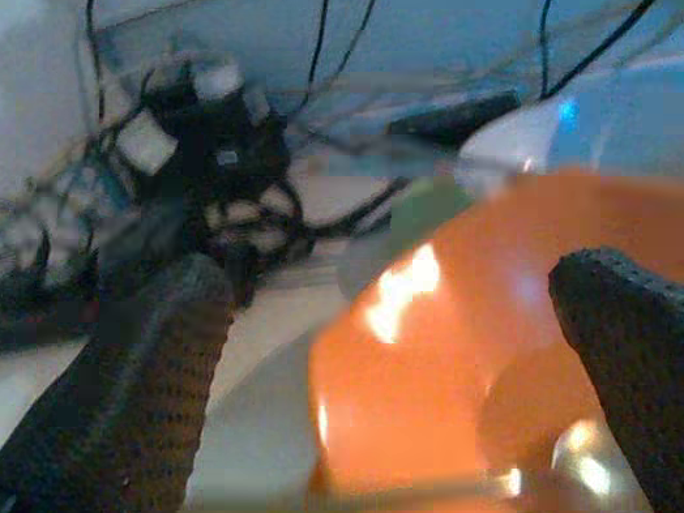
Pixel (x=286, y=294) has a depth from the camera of 390 mm.
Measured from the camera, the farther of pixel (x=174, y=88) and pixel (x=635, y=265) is pixel (x=174, y=88).
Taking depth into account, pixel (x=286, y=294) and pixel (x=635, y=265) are 320 mm apart.
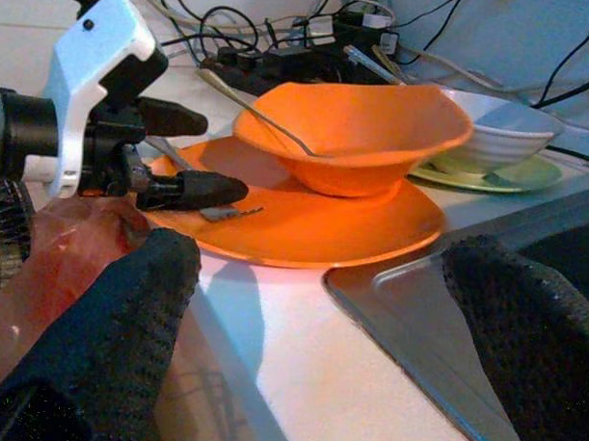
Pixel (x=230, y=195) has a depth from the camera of 274 mm.
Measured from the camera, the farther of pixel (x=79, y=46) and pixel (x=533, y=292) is pixel (x=79, y=46).
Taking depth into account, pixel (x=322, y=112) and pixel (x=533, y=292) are 328 mm apart.
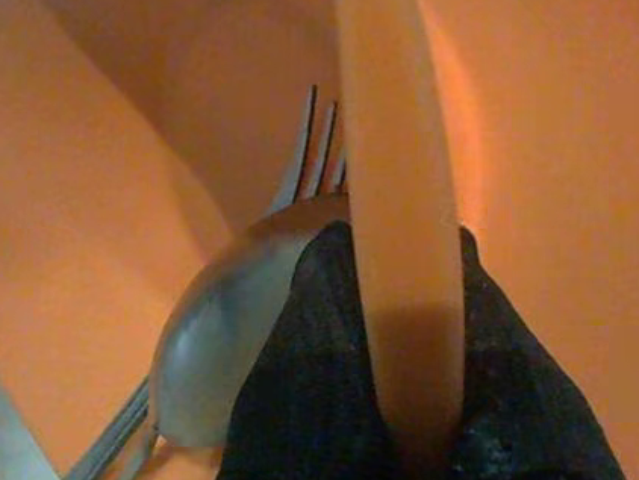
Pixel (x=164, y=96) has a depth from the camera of 175 mm.
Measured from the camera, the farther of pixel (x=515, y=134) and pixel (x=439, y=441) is pixel (x=515, y=134).
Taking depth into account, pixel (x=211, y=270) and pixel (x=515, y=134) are 68 mm apart.
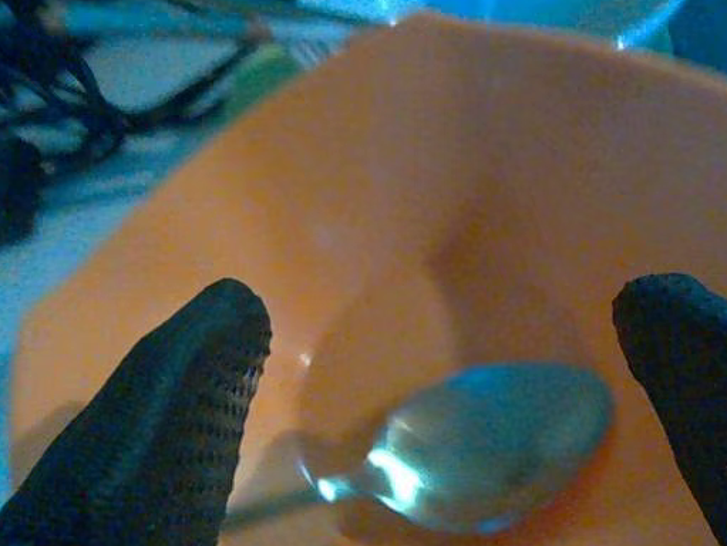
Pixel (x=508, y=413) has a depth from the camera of 145 mm.
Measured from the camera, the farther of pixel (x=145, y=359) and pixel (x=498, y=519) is pixel (x=498, y=519).
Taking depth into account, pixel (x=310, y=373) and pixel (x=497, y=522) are 68 mm apart.
